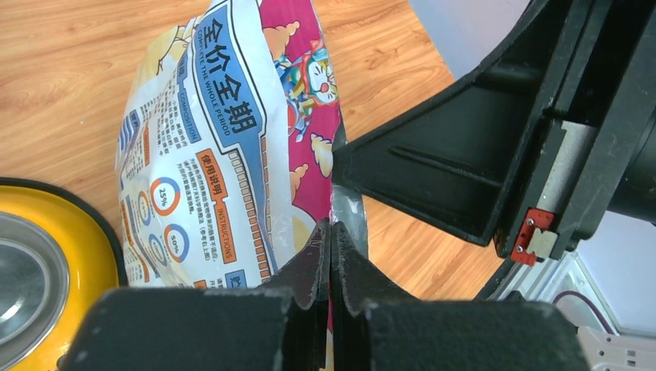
camera-to-point at <106, 91> distance: 15.1 inches.
closest between the point at <623, 121> and the point at <453, 130>: The point at <623, 121>.
nearest to cam (the point at <353, 188>|the point at <240, 131>): The point at <353, 188>.
sensor-to-point at <220, 35> distance: 7.2 inches.
the point at <452, 194> depth from viewpoint: 5.4 inches.
